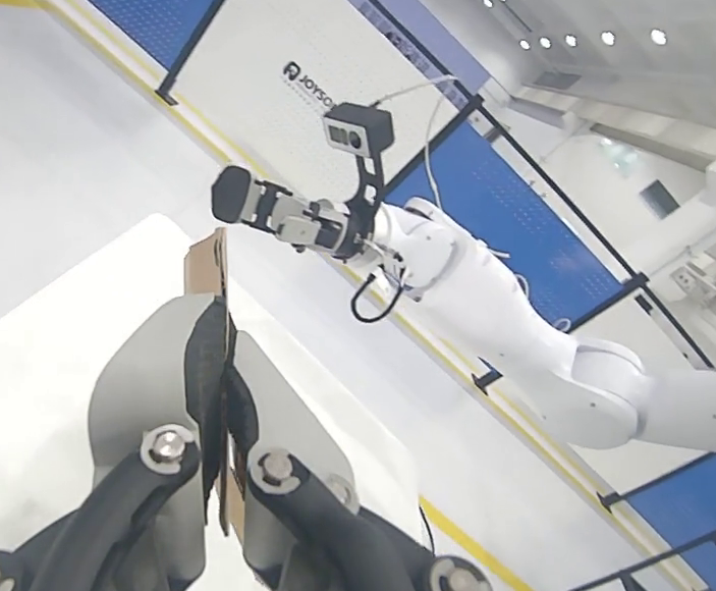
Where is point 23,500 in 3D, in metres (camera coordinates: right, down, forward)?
(-0.230, 0.144, 0.286)

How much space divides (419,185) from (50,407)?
2.924 metres

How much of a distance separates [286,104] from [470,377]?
216.7 centimetres

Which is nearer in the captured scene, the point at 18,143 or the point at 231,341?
the point at 231,341

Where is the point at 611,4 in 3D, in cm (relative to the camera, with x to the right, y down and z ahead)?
(269.7, -313.1, 615.8)

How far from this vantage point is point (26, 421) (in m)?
0.325

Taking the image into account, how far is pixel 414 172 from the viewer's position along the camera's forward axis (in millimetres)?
3092

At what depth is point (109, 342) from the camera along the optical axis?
45.3cm

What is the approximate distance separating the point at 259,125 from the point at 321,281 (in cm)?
103.0

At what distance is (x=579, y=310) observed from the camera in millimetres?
3396

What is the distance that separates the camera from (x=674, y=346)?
3.459 meters

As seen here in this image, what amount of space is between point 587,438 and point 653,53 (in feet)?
22.660

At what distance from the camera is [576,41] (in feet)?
22.120

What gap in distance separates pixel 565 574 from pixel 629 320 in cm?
158.3

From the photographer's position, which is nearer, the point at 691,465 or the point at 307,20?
the point at 307,20

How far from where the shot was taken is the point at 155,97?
2790 millimetres

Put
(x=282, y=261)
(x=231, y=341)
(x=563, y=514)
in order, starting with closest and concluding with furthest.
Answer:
(x=231, y=341) < (x=282, y=261) < (x=563, y=514)

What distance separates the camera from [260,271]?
2.398 meters

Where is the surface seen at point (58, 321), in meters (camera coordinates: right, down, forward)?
(-0.283, 0.022, 0.417)

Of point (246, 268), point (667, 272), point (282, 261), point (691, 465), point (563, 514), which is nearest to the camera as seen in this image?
point (246, 268)

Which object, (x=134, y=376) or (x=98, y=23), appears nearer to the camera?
(x=134, y=376)

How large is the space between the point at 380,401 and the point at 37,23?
260.5 centimetres

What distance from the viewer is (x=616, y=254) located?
324.0 cm
